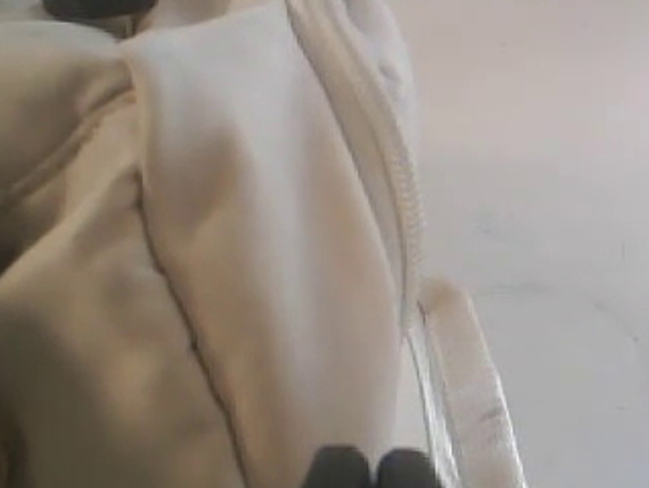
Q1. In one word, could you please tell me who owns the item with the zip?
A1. Unknown

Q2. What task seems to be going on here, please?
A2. Possibly handling a zippered fabric item

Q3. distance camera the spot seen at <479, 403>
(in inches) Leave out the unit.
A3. 14.1

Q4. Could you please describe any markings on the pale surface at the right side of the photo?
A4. It is mostly plain, with a few faint smudges and small specks.

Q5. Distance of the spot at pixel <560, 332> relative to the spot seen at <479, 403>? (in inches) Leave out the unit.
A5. 2.1

